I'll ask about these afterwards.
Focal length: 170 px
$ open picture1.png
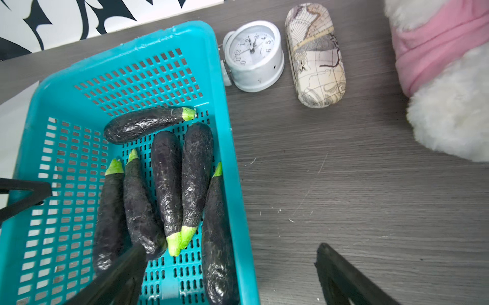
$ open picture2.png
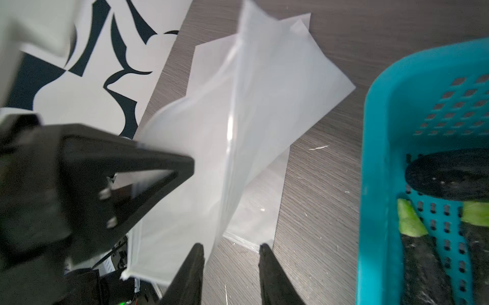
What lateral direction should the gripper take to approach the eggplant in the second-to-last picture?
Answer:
left
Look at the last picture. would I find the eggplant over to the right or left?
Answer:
right
